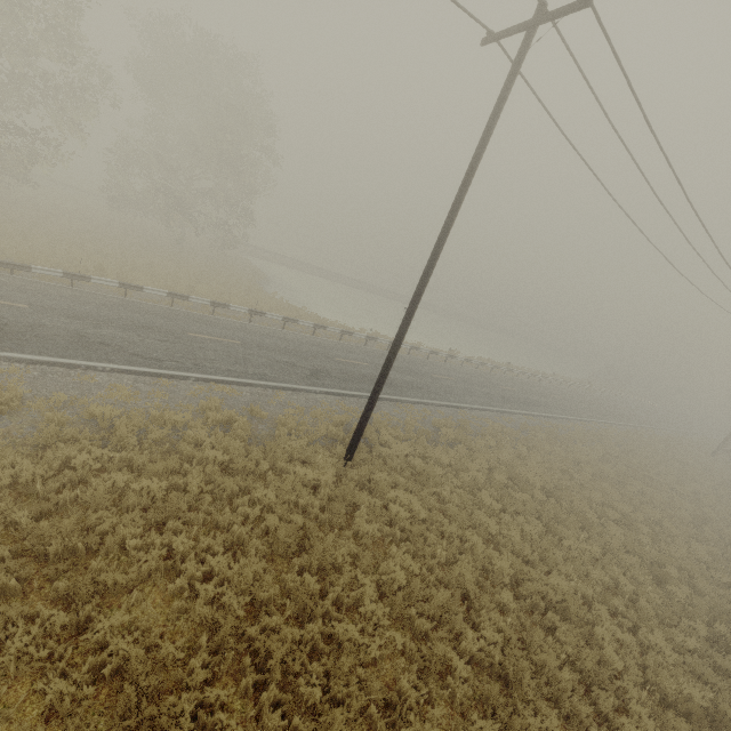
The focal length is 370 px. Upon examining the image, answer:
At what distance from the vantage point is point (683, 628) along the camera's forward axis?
10102 millimetres

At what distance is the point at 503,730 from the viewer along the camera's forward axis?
594 centimetres

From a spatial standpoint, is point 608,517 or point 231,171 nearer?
point 608,517

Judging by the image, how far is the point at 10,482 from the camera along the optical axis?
274 inches

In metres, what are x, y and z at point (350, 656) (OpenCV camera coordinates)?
(-0.27, 5.02, 6.31)

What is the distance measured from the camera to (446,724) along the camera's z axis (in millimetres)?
6074

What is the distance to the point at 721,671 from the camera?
914cm

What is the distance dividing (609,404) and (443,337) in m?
19.5

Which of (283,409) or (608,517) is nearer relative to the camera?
(283,409)

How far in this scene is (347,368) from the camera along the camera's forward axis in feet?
63.2

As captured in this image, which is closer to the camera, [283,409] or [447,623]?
[447,623]

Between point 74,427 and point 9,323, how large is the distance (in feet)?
18.4

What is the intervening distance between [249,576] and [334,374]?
11761 millimetres

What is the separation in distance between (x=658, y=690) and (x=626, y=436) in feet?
83.2

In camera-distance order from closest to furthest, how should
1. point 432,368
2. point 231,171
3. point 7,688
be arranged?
point 7,688 → point 432,368 → point 231,171

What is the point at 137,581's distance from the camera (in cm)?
608

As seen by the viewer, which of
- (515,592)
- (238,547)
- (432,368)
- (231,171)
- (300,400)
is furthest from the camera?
(231,171)

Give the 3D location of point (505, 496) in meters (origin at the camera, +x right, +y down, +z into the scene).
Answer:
(5.21, 4.87, 13.61)

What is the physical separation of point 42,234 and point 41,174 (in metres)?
31.0

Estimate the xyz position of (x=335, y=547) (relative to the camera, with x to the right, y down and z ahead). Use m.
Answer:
(-0.70, 4.20, 8.43)
